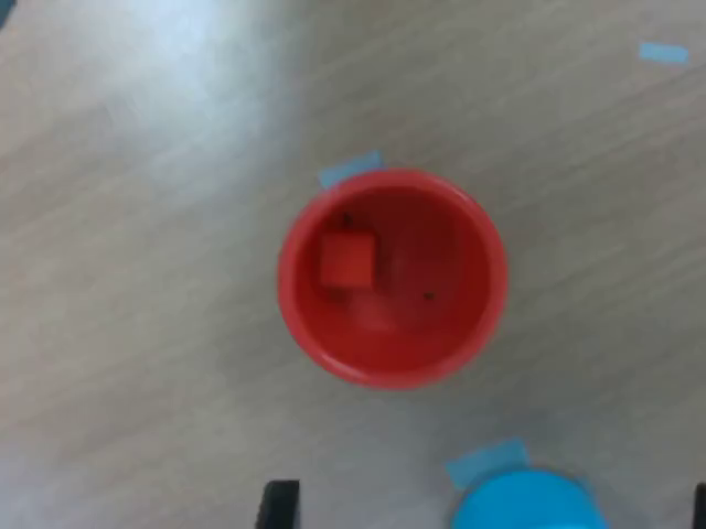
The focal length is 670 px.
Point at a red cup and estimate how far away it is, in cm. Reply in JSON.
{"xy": [400, 333], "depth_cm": 34.6}
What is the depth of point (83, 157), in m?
0.346
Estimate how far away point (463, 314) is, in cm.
31.3
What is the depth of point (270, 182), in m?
0.345
